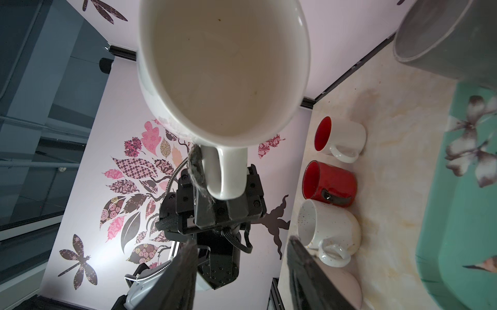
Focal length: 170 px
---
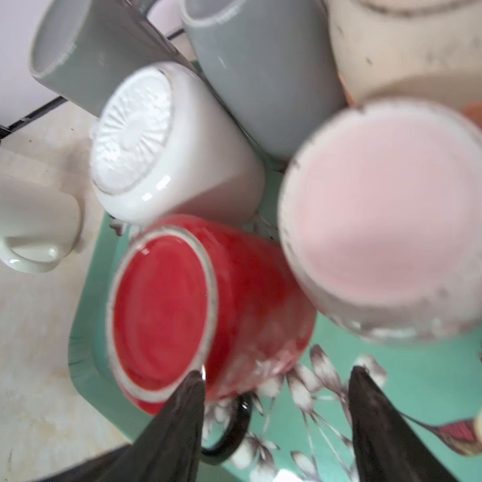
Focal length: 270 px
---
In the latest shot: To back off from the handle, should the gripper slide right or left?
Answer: right
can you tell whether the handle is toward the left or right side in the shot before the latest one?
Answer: right
